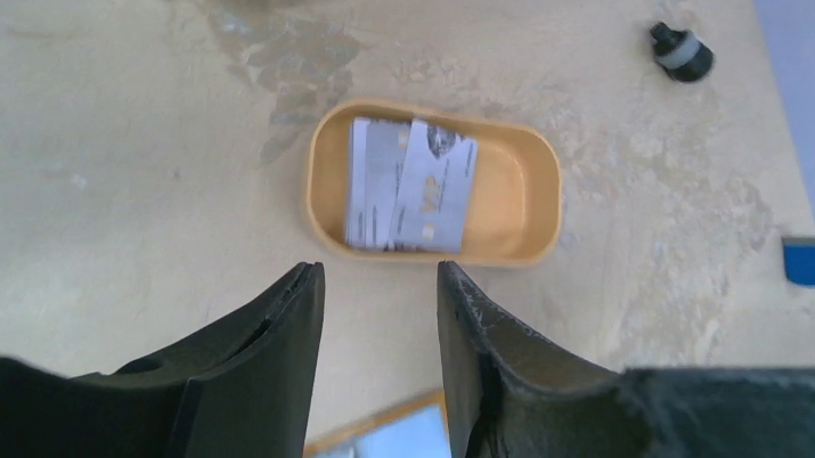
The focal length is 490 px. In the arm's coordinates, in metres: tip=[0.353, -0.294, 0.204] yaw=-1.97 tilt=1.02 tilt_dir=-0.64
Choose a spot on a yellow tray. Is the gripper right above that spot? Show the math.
Yellow tray: at (513, 221)
Spot straight below the gripper: (283, 265)
Offset right in the image ≈ 0.178 m
Offset up in the image ≈ 0.035 m
Image right, in the arm's axes = (cos(yaw), sin(yaw)) = (cos(-1.97), sin(-1.97)) = (-0.389, -0.921)
Image up, in the arm's axes = (-sin(yaw), cos(yaw)) = (0.921, -0.389)
Move = offset right · image right + offset up · image up = 0.178 · (-0.389, -0.921) + 0.035 · (0.921, -0.389) = (-0.037, -0.178) m
New position = tip + move = (0.353, -0.294) + (-0.037, -0.178) = (0.316, -0.472) m
Distance to move = √((-0.037)² + (-0.178)²) = 0.182 m
Lined up (within 0.02 m)? 0.182 ≥ 0.02, so no
